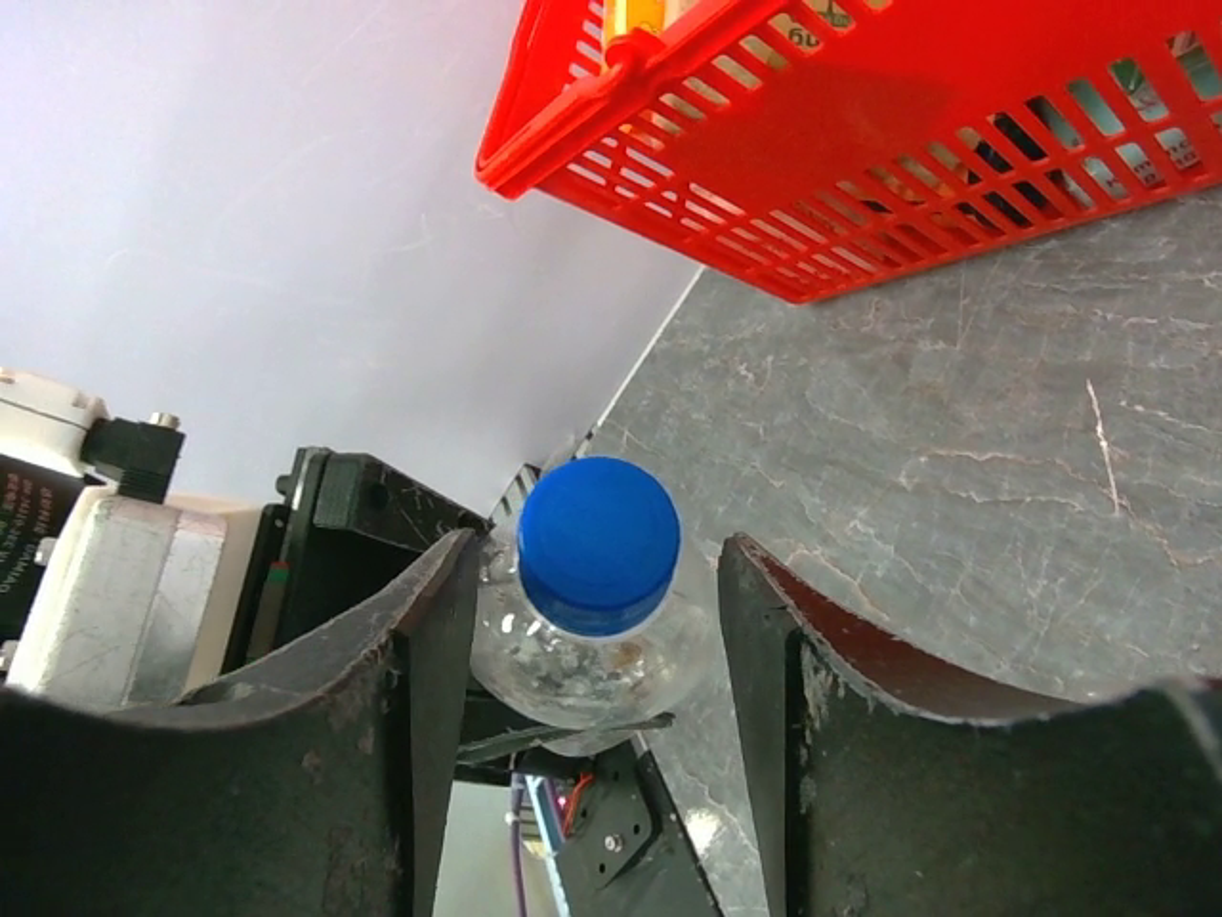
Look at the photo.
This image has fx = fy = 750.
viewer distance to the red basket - 13.8 inches
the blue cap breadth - 1.1 inches
